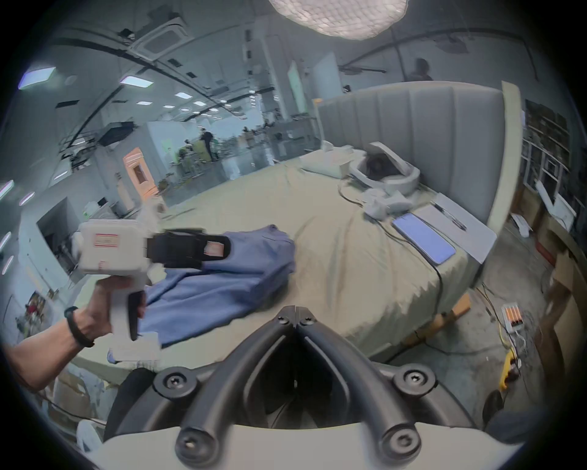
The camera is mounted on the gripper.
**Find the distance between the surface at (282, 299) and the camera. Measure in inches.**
~12.0 inches

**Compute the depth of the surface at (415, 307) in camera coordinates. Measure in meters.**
~0.248 meters

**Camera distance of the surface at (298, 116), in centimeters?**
~318.1 centimeters

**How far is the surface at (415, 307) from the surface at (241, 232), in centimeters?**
~48.0 centimeters

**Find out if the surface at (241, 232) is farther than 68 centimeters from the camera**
nope

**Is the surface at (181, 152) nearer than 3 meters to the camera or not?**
nope

